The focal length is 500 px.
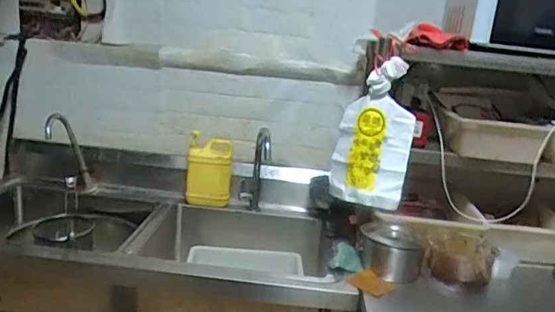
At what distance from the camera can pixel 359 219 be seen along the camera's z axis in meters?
1.418

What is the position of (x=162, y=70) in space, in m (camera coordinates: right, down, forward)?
(-0.387, -0.289, 1.682)

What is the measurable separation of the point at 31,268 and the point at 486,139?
50.67 inches

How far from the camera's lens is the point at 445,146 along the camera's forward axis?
149.3 centimetres

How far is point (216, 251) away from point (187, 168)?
0.303 m

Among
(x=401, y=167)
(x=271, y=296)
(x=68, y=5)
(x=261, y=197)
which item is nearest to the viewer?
(x=271, y=296)

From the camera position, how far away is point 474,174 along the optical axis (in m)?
1.571

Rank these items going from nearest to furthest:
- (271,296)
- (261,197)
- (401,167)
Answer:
(271,296)
(401,167)
(261,197)

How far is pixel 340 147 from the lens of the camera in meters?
1.482

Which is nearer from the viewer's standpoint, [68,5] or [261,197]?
[68,5]

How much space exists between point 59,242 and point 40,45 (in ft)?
2.094

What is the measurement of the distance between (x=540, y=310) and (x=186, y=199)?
114.2cm

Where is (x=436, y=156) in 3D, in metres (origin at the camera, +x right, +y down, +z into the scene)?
(0.490, 0.000, 1.526)

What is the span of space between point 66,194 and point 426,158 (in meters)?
1.164

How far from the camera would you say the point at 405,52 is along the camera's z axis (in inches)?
56.63

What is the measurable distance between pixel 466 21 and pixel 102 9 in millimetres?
1110

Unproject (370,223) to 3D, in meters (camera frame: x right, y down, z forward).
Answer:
(0.261, 0.190, 1.390)

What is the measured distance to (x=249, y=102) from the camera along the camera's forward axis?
182.2 centimetres

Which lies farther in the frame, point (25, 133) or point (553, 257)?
point (25, 133)

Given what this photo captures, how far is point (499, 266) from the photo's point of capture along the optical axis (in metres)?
1.370

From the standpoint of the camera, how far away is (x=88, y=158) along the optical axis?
179.0cm

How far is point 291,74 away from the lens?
5.881ft

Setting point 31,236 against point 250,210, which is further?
point 250,210
